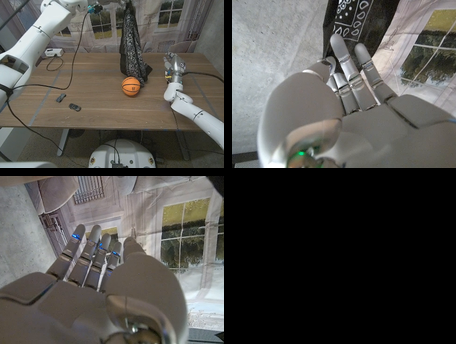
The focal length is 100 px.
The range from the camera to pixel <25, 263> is 18.7in.
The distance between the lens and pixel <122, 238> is 20.4in.
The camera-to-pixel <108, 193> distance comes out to 17.3in.
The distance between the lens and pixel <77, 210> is 18.6in.
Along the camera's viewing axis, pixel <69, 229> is 19.9in out.
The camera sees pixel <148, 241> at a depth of 19.4in.
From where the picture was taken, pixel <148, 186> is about 16.6in away.
